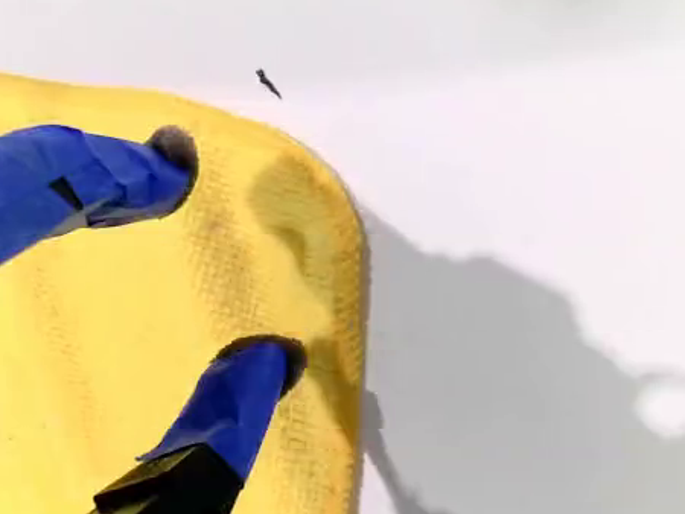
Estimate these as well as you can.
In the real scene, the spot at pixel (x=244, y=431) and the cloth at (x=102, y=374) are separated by 10.1 centimetres, point to point.
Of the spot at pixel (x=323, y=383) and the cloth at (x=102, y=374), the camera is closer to the spot at pixel (x=323, y=383).
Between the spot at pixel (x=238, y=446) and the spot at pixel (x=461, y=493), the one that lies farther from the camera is the spot at pixel (x=461, y=493).
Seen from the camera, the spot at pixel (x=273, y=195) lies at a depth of 14.9 centimetres.
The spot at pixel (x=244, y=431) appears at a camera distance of 10.8 centimetres.
